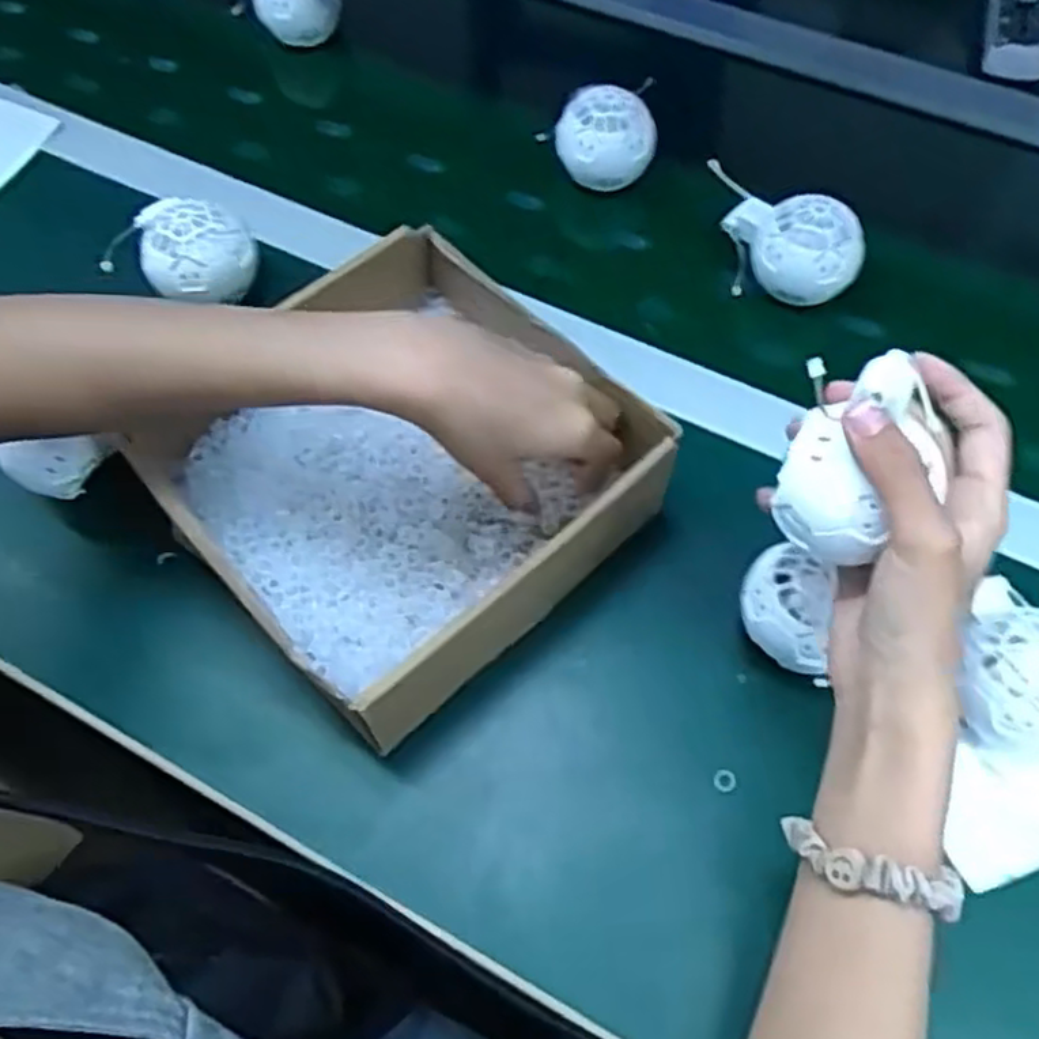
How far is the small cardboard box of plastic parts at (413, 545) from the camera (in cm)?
47.9
